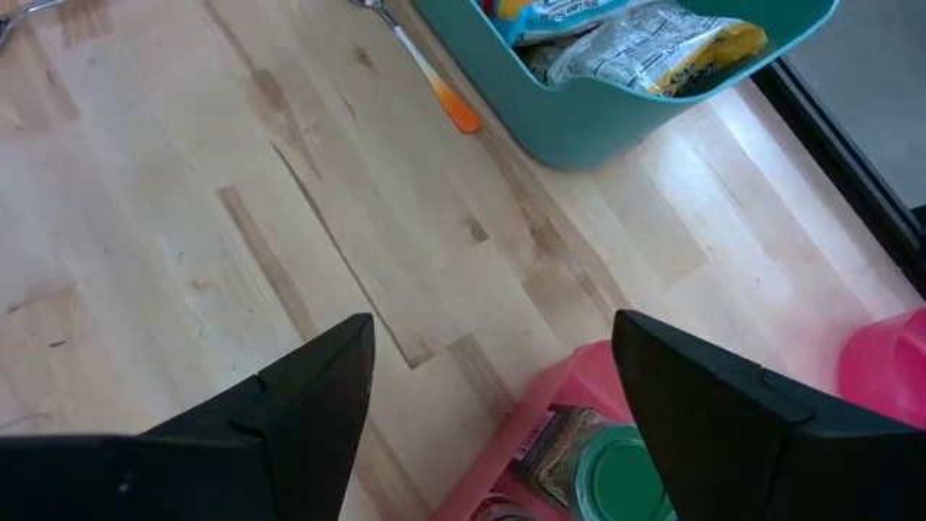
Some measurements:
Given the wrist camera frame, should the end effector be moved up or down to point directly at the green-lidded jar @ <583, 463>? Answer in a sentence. The answer is down.
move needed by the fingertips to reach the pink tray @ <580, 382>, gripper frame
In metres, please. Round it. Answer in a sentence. Go 0.05 m to the right, 0.10 m down and 0.12 m forward.
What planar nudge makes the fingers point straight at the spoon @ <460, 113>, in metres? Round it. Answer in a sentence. You'd go 0.01 m to the left and 0.03 m up.
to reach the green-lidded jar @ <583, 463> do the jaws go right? Yes.
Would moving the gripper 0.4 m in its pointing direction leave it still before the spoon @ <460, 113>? No.
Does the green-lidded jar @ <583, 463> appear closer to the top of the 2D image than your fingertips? No.
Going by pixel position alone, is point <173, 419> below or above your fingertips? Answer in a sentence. Point <173, 419> appears below the fingertips in the picture.
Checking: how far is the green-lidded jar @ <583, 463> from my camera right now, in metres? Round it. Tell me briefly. Roughly 0.18 m from the viewpoint.
